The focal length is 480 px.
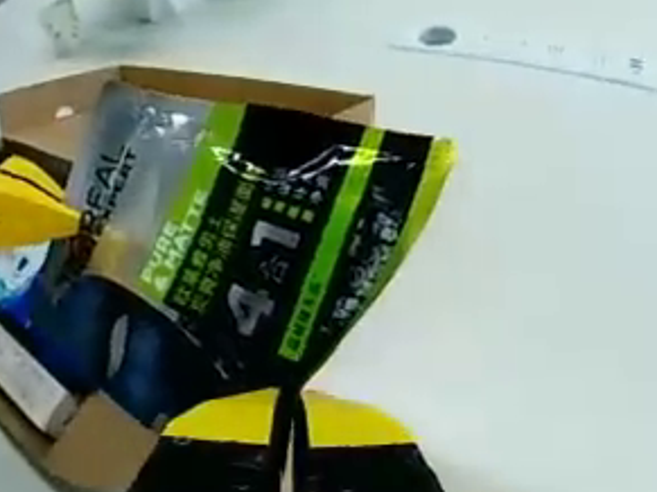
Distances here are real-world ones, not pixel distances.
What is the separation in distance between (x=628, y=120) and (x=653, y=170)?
5.8 centimetres

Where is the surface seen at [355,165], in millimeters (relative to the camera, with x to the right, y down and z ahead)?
(8, -22, 133)

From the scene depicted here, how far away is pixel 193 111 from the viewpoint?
160mm

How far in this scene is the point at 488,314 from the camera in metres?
0.269

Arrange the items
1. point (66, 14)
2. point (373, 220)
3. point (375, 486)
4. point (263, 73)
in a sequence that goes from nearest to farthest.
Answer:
1. point (375, 486)
2. point (373, 220)
3. point (263, 73)
4. point (66, 14)

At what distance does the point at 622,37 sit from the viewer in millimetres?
401

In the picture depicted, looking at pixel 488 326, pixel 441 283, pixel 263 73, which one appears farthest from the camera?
pixel 263 73

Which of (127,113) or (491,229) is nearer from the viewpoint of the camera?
(127,113)

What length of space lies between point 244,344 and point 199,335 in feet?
0.055

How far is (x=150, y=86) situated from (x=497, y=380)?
40.8cm

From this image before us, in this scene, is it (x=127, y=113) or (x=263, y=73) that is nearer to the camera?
(x=127, y=113)

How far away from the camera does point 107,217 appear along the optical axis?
0.576 ft

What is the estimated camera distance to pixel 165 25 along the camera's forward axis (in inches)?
25.17

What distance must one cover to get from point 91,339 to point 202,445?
4.57 inches

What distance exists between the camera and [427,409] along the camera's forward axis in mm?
244

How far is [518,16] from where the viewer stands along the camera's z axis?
0.458 metres

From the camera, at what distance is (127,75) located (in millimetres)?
452

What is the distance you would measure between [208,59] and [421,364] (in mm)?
444

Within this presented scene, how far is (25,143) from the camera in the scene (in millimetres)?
330

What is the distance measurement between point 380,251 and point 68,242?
0.142 meters

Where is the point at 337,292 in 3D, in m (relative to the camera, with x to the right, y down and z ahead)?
(0.003, 0.013, 0.129)

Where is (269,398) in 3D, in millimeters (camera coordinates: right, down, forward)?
(-13, 35, 105)

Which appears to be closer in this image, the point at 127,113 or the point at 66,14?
the point at 127,113
